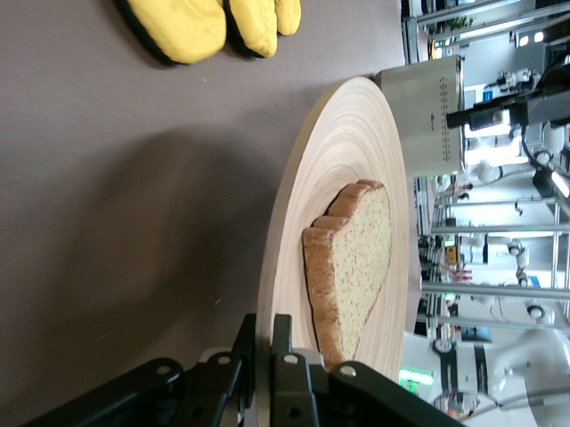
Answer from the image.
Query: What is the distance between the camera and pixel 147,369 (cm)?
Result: 11.0cm.
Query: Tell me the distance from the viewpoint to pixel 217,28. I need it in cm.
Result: 23.4cm.
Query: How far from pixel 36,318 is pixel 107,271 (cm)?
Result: 3.7cm.
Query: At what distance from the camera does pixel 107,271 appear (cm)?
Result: 17.7cm.
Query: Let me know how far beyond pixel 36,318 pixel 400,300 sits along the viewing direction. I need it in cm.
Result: 22.9cm.
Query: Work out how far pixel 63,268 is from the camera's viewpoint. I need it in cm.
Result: 15.8cm.
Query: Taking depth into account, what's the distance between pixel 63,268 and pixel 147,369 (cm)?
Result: 7.9cm.
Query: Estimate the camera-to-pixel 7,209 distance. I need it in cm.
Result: 13.9cm.
